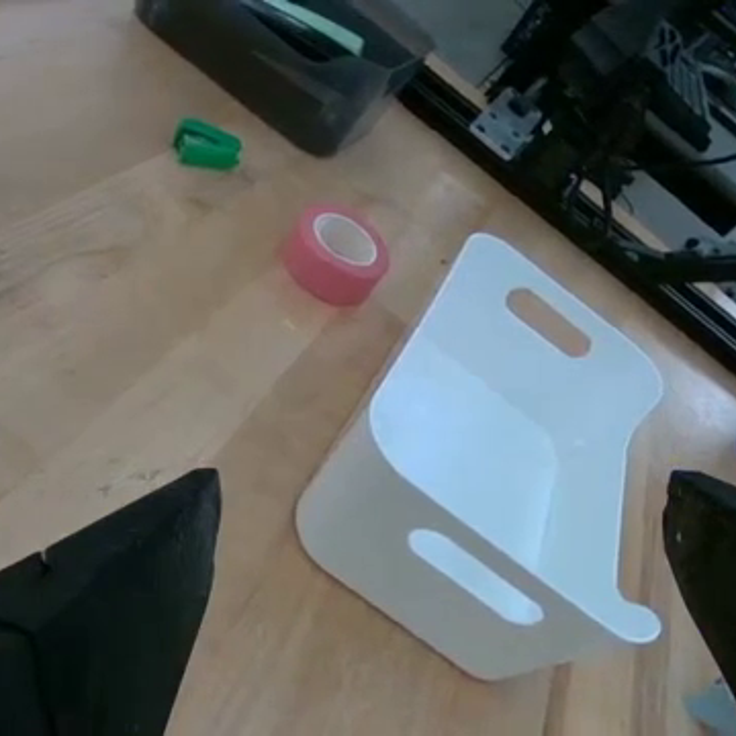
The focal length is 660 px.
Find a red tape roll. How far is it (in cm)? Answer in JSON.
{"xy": [336, 254], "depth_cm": 37.9}
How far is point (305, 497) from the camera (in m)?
0.283
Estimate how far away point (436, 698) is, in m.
0.271
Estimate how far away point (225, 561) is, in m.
0.260
